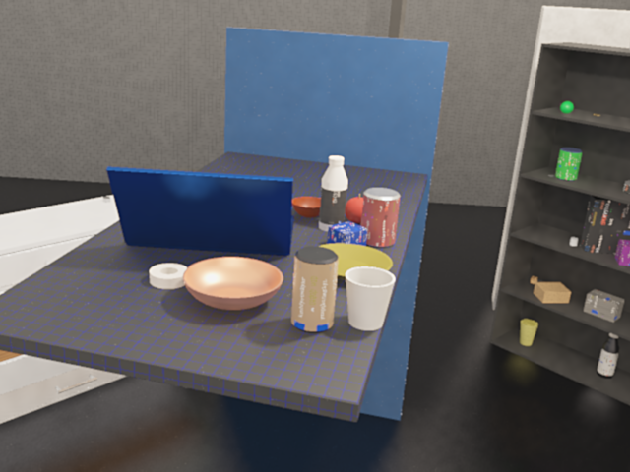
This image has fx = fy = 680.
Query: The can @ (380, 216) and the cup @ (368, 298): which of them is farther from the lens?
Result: the can
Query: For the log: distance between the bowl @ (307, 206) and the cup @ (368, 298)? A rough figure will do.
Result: roughly 60 centimeters
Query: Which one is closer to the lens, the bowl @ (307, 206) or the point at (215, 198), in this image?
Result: the point at (215, 198)
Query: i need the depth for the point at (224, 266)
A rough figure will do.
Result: roughly 121 centimeters
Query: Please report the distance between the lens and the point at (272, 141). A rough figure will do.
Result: roughly 209 centimeters
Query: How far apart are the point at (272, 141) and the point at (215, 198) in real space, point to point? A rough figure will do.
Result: roughly 89 centimeters
